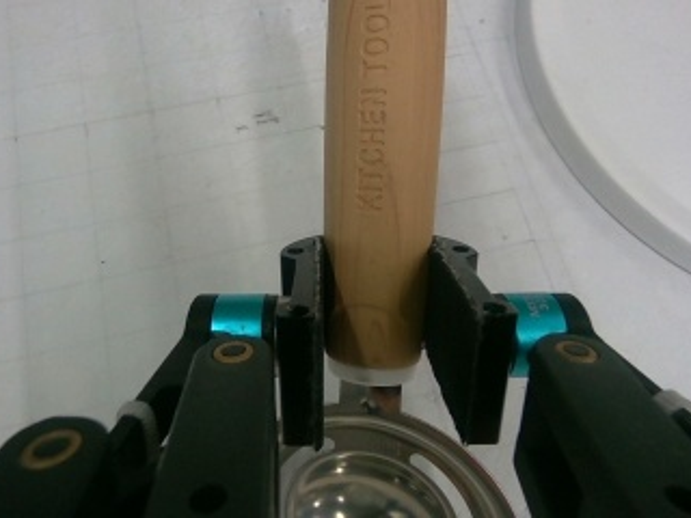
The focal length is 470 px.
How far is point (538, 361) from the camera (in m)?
0.067
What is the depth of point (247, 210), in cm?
15.9
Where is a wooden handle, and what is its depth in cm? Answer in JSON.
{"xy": [378, 162], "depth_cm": 8.5}
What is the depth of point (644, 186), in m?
0.152
